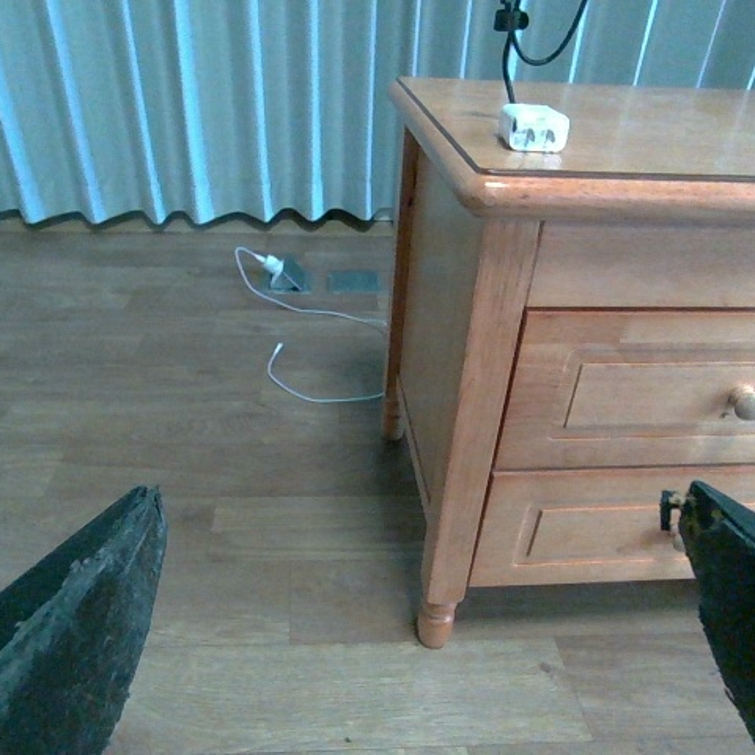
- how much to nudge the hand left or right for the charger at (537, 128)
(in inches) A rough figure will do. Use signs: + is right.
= 4
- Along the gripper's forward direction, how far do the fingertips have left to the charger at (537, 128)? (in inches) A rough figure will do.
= 14
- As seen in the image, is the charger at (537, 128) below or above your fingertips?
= above
